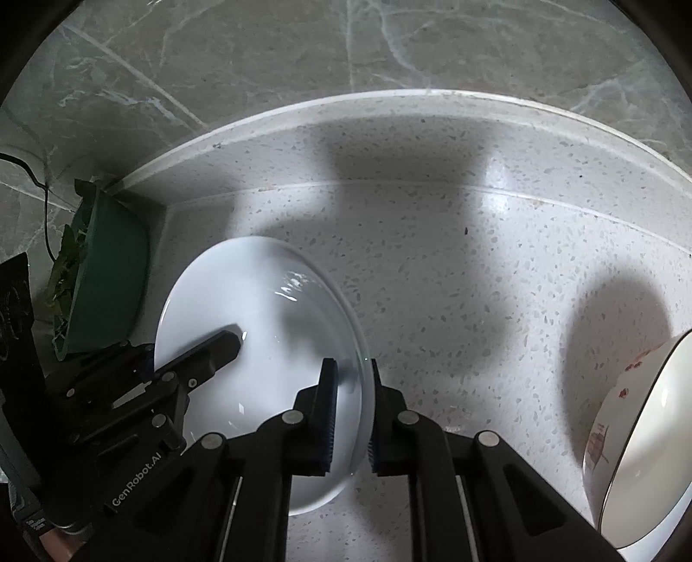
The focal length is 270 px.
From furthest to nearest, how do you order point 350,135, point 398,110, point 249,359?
point 249,359 > point 350,135 > point 398,110

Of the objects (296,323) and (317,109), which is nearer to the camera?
(317,109)

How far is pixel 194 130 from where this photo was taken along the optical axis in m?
0.14

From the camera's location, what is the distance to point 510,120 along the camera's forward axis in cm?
8.9

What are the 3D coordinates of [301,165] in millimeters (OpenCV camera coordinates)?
(-30, -89, 163)

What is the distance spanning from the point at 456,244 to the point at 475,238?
1.1cm

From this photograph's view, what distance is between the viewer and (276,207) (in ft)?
0.56

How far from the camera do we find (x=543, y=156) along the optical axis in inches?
3.92

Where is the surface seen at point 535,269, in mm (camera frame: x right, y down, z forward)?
(102, -14, 114)

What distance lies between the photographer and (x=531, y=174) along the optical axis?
111 millimetres

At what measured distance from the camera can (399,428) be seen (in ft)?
0.25

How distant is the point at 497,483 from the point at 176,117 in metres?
0.25

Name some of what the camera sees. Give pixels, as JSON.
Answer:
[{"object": "green tub", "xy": [108, 276]}, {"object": "flowered bowl", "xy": [640, 441]}]

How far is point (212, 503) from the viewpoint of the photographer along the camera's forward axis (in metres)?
0.04

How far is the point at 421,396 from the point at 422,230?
0.09 m

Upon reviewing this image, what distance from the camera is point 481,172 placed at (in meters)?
0.12

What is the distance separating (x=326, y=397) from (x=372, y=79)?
5.71 inches
